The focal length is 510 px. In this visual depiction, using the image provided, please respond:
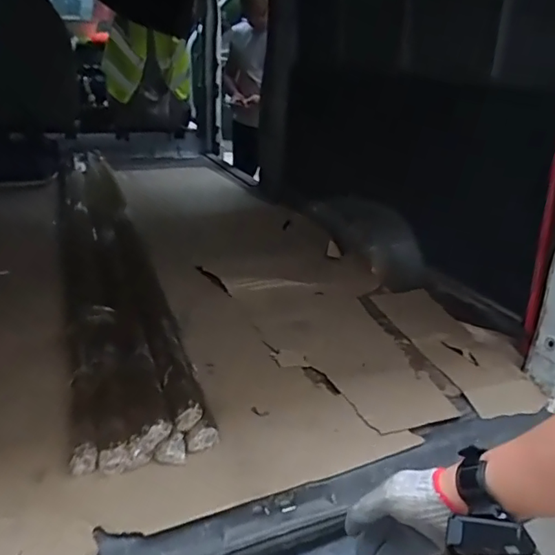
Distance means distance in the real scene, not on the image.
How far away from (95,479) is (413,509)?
21.32 inches

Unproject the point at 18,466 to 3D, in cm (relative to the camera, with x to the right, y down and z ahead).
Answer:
(-41.8, 30.5, 82.9)

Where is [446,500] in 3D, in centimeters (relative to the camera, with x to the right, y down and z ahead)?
(17.5, 23.2, 53.2)

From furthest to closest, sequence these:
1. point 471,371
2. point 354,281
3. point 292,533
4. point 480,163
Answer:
1. point 354,281
2. point 480,163
3. point 471,371
4. point 292,533

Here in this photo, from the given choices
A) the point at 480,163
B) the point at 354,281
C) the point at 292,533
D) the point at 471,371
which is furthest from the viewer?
the point at 354,281

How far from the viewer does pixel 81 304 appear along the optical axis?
48.74 inches

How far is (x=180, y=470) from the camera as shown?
0.89 meters

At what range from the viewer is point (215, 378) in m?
1.12

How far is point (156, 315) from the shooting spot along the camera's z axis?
1.32m

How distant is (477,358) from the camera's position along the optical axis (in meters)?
1.22

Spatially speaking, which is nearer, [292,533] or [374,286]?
[292,533]

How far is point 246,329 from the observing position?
1.30 meters

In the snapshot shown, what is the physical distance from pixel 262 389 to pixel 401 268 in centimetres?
76.3

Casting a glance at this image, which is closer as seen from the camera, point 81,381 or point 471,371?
point 81,381

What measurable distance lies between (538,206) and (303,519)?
3.647 ft

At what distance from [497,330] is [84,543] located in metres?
1.14

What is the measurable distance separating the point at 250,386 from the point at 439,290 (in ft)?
2.50

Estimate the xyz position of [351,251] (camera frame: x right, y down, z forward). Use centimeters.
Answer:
(25.0, -8.8, 173.2)

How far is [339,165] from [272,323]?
798mm

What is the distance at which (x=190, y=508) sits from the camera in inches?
33.65

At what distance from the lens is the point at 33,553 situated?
726 mm

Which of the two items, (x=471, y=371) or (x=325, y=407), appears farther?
(x=471, y=371)

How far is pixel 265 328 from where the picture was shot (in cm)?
131.9
